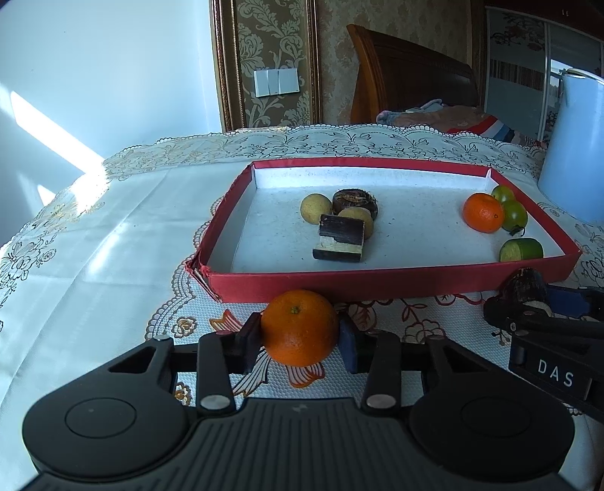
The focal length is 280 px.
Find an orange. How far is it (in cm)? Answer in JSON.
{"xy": [298, 324], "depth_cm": 13.1}
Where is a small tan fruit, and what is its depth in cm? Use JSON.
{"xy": [315, 203], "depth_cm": 25.0}
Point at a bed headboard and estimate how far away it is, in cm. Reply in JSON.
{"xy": [401, 74], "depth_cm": 112.0}
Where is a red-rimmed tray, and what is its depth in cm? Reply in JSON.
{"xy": [255, 251], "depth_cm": 23.4}
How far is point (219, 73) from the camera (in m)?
0.674
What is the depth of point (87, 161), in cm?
61.4
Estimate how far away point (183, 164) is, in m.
0.440
